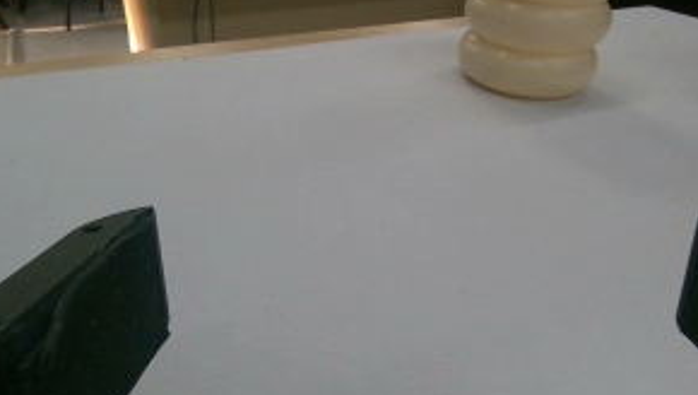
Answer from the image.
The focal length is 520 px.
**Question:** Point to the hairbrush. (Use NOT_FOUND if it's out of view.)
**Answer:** NOT_FOUND

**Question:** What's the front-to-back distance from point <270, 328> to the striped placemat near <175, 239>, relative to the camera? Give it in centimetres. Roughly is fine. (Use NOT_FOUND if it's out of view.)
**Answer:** NOT_FOUND

